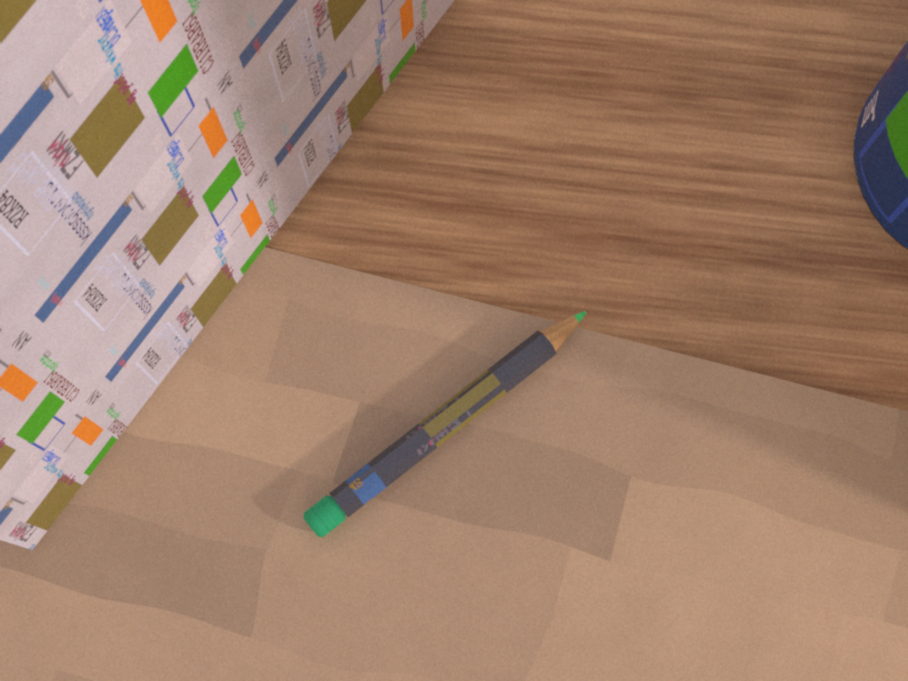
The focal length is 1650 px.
the pencil located at (x=438, y=427) depth (from camera): 438 mm
shallower of the point at (x=239, y=249) and the point at (x=77, y=184): the point at (x=77, y=184)
estimated 3D distance, the pencil located at (x=438, y=427) to the point at (x=239, y=249): 70 mm
the point at (x=225, y=438) observed depth: 445 mm
